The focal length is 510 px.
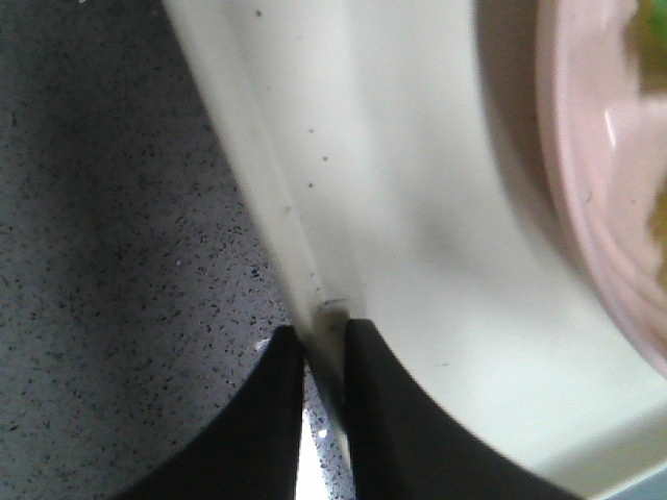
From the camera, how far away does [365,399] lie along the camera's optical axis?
8.9cm

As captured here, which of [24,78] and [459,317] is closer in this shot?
[459,317]

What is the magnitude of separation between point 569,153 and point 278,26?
2.88 inches

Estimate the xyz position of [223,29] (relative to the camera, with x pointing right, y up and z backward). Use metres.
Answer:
(-0.022, 0.045, -0.117)

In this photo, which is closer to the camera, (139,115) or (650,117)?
(650,117)

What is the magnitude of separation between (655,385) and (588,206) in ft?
0.21

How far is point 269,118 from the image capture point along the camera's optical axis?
0.397 feet

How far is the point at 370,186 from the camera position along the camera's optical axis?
125 mm

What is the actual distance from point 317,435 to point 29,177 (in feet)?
0.61

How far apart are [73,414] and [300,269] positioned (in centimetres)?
17.6

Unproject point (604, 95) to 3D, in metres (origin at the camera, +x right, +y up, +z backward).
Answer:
(0.067, 0.031, -0.123)

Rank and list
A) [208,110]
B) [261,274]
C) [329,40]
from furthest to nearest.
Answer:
1. [261,274]
2. [208,110]
3. [329,40]

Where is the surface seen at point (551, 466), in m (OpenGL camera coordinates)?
(0.066, -0.068, -0.149)

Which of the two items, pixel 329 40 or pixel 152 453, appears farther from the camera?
pixel 152 453

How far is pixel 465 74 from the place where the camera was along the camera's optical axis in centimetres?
12.1

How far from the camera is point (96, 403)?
24.4 centimetres

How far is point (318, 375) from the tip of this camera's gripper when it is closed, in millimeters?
5

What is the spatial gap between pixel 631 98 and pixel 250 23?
91 millimetres

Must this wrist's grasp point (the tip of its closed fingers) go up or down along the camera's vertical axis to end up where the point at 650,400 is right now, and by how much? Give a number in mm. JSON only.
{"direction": "down", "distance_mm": 20}

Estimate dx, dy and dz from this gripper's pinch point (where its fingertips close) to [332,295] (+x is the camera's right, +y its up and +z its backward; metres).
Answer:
(0.003, 0.013, -0.009)

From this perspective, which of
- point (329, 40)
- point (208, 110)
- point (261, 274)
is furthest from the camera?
point (261, 274)

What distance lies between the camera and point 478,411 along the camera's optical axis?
14.3 centimetres

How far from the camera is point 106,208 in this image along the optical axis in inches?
9.88

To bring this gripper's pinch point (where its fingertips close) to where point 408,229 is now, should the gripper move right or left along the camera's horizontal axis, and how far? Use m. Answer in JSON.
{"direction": "right", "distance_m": 0.021}

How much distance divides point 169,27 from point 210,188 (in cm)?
7.7

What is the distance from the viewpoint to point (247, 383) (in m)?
0.09

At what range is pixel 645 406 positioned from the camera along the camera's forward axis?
15.1cm
